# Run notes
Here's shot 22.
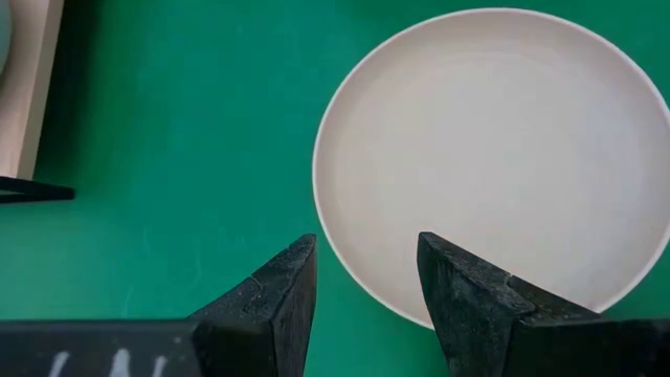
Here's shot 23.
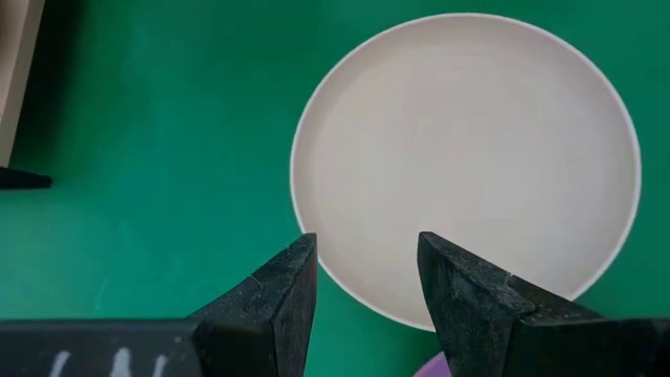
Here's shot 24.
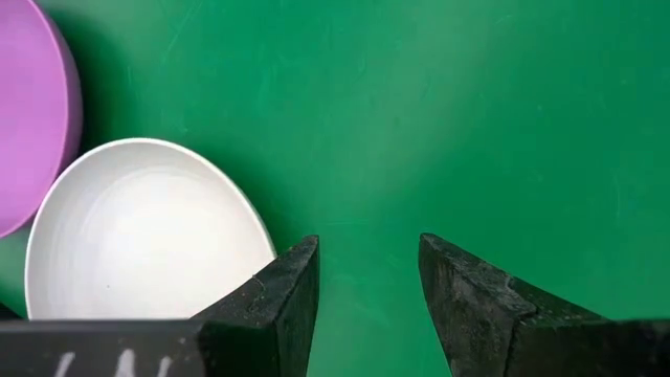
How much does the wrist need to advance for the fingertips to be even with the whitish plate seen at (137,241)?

About 4.3 inches.

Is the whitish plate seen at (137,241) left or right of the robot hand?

Left.

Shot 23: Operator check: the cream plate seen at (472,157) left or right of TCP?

Right.

